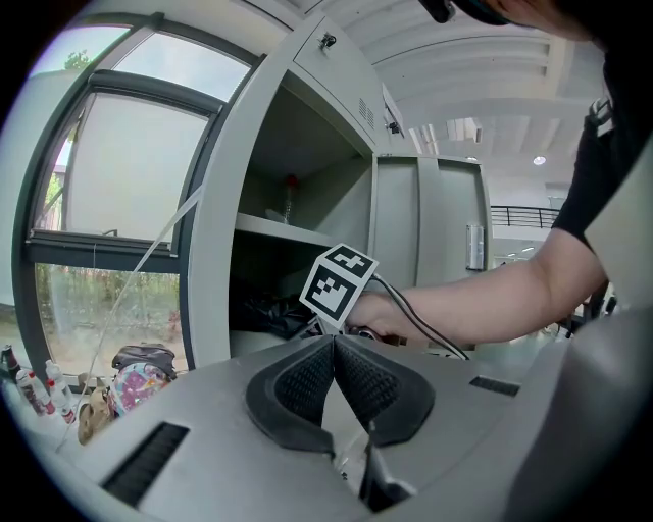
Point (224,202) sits 10.8 centimetres from the camera.
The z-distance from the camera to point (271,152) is 33.6 centimetres.
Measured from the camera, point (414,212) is 27.8 centimetres away.
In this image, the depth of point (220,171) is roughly 10.1 centimetres.
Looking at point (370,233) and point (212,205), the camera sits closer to point (212,205).
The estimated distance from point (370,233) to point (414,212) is 10.0 centimetres.
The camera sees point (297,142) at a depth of 29.1 centimetres.
